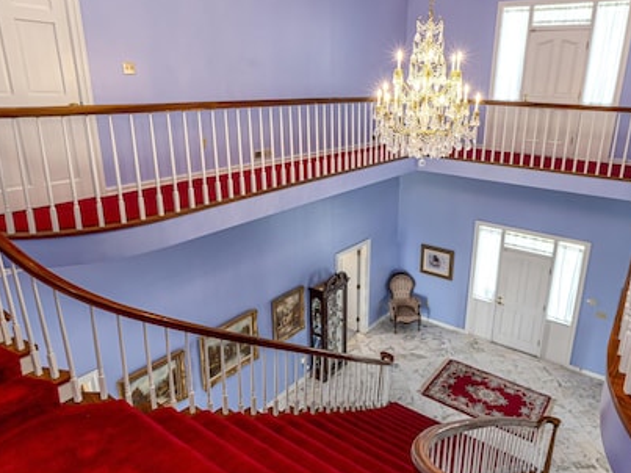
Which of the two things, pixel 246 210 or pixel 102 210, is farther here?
pixel 246 210

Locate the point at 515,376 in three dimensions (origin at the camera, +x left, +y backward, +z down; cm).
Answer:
(-330, -697, 230)

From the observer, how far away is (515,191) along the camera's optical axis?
23.2 ft

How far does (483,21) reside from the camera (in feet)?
22.4

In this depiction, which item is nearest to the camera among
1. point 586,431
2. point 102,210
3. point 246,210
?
point 102,210

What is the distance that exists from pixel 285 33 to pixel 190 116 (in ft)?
5.95

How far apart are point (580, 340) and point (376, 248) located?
3.81 m

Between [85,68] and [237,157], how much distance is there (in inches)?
72.2

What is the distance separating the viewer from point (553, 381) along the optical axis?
6759mm

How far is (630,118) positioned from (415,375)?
4966 millimetres

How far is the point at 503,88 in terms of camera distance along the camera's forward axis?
6.95m

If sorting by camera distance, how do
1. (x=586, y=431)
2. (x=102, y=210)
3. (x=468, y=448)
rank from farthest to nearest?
(x=586, y=431), (x=102, y=210), (x=468, y=448)

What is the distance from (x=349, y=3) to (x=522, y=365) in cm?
649

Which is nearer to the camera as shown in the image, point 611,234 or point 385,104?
point 385,104

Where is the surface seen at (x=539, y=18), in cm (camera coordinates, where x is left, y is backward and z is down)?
(-345, -634, -337)

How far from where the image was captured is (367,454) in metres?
3.52

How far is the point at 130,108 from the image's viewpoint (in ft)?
12.2

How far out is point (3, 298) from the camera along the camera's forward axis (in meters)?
4.25

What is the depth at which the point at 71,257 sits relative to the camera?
360 cm

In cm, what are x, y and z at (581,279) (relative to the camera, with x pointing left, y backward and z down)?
(-430, -666, 70)

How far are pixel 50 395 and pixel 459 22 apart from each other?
728cm

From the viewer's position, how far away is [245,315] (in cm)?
622

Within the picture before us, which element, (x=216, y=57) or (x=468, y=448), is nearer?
(x=468, y=448)
